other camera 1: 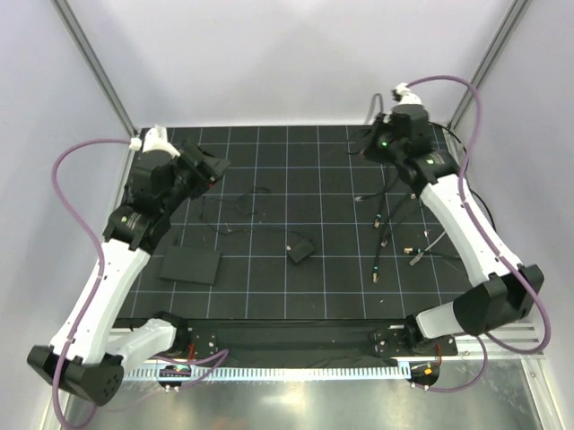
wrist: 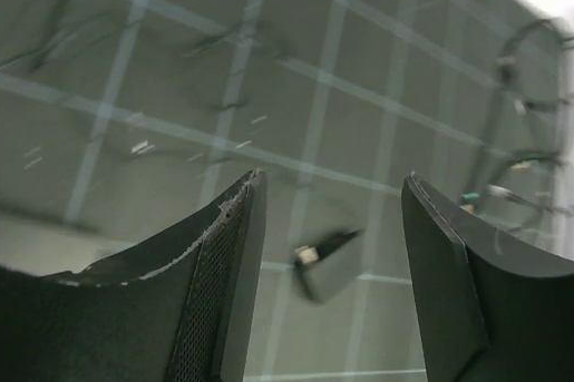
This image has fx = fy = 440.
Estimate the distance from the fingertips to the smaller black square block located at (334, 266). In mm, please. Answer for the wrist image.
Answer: 331 mm
